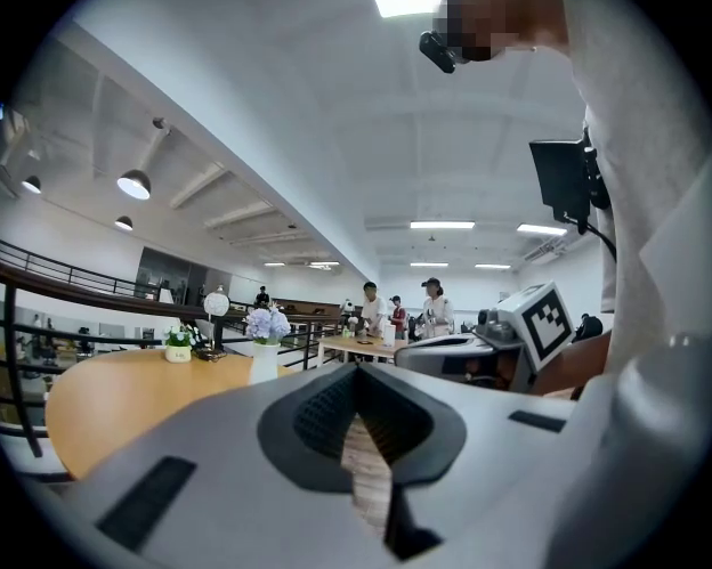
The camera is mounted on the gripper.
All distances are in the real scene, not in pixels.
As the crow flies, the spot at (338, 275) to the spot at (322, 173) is 4.23 m.
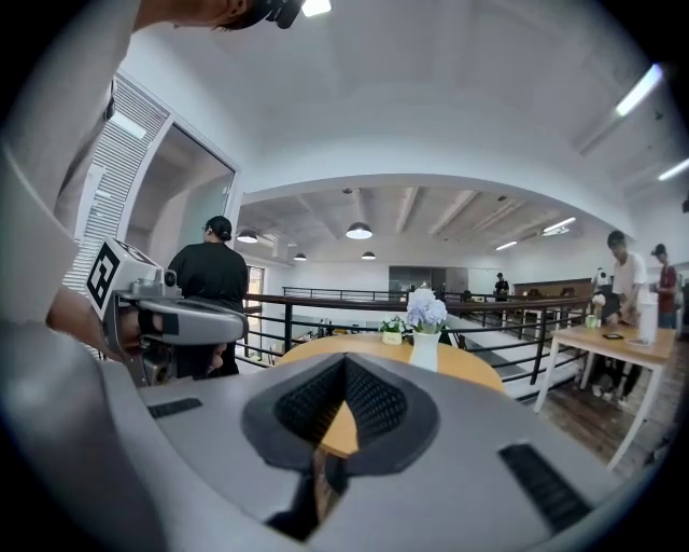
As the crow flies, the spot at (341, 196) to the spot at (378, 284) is 3.67 m.
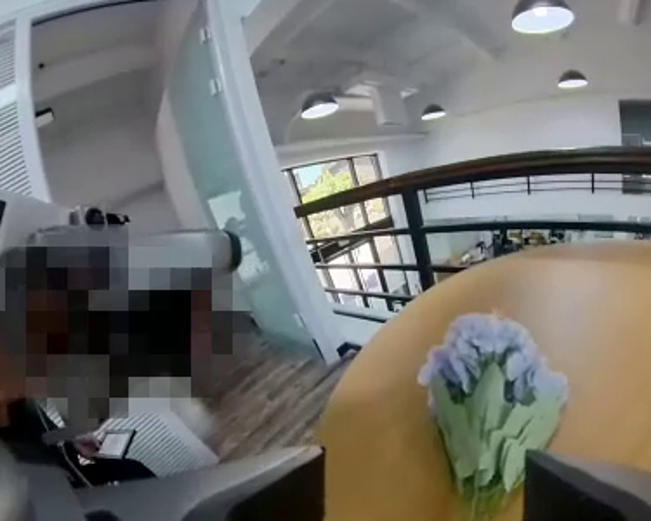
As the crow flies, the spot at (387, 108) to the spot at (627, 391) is 4.82 m.
